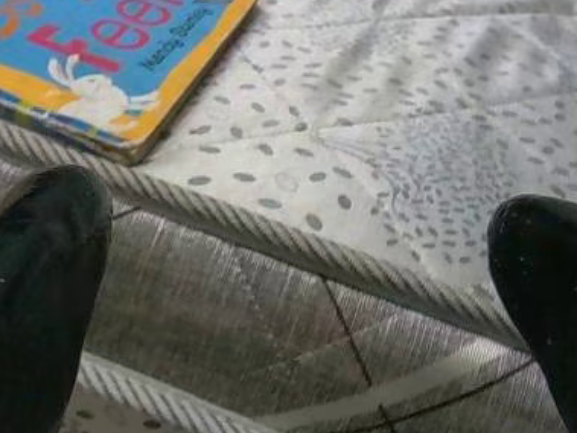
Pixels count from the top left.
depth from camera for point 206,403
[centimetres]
23.5 cm.
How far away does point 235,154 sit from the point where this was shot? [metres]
0.252 m.
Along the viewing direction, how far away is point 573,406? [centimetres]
8.1 cm.
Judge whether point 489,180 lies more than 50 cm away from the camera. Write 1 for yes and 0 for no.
0
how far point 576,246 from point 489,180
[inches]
7.9 in.
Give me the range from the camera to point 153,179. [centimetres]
22.8 cm.
